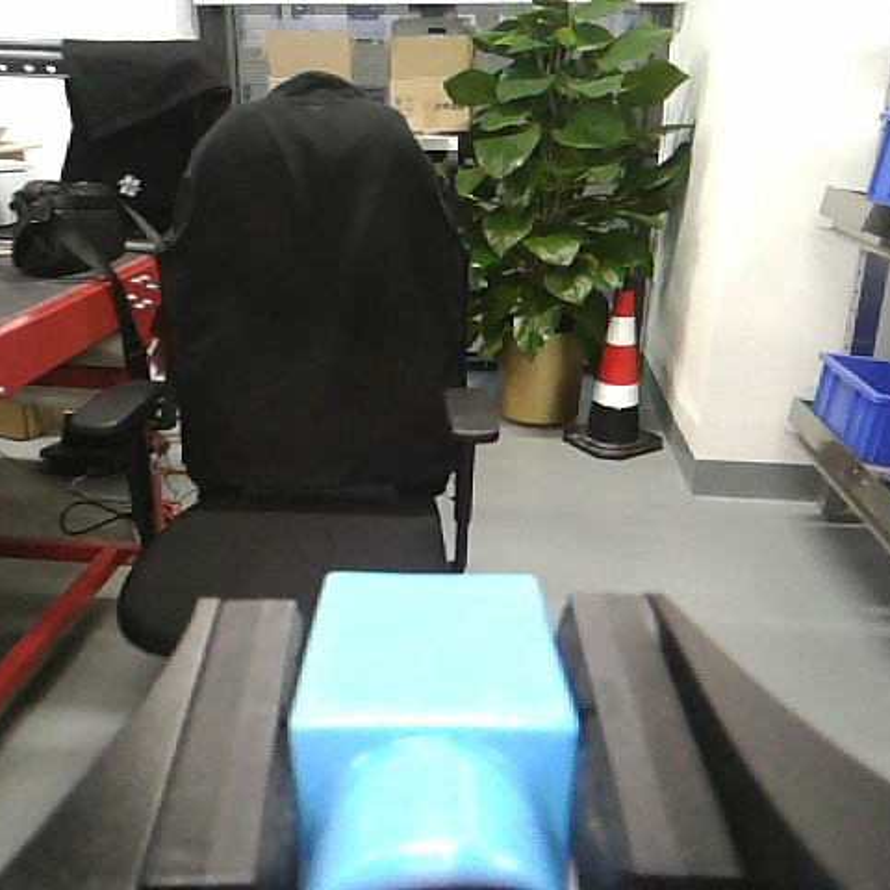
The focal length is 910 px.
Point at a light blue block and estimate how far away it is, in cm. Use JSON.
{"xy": [429, 714], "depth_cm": 8.6}
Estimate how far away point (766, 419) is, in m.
2.482
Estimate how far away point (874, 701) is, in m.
1.821
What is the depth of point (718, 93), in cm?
253.3
